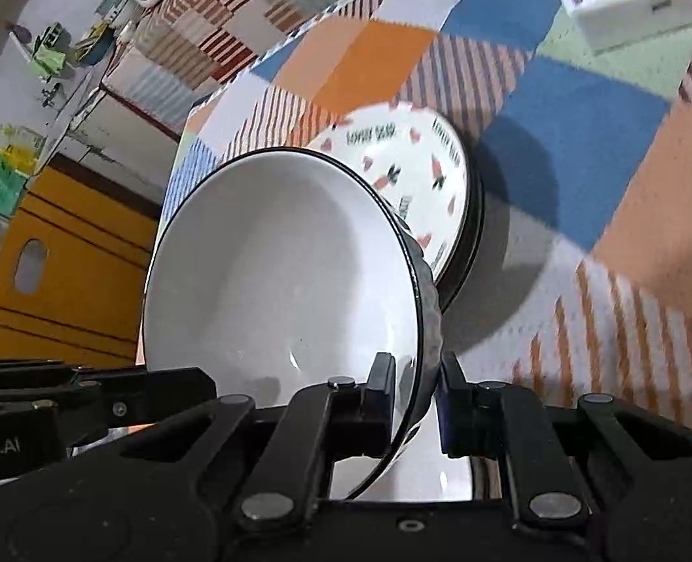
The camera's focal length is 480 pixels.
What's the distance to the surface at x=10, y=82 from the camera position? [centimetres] 198.4
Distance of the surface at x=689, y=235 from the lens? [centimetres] 22.1
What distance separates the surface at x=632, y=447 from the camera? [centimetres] 6.4
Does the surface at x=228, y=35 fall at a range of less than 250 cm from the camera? yes
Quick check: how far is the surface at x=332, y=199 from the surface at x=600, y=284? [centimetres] 17.8
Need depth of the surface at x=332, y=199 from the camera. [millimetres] 159
